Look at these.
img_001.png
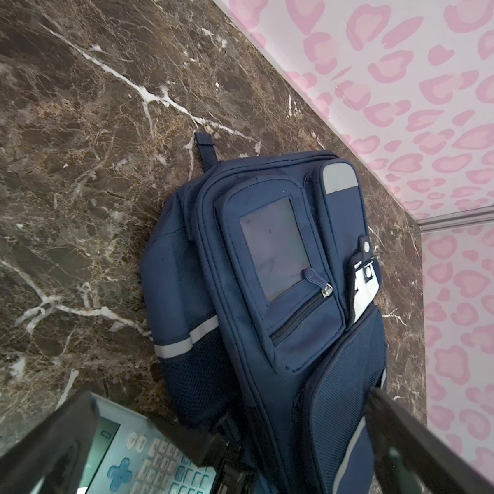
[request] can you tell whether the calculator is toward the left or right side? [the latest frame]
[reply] left
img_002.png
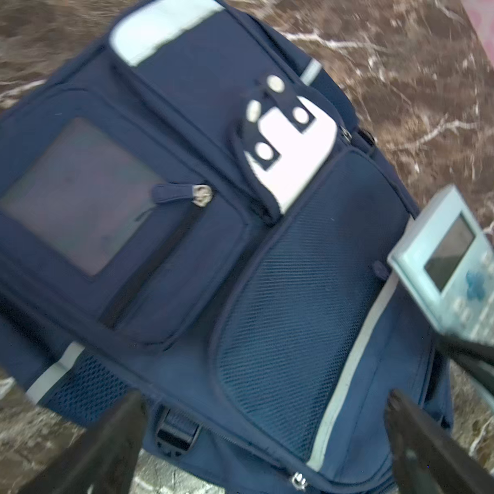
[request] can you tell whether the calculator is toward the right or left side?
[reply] right
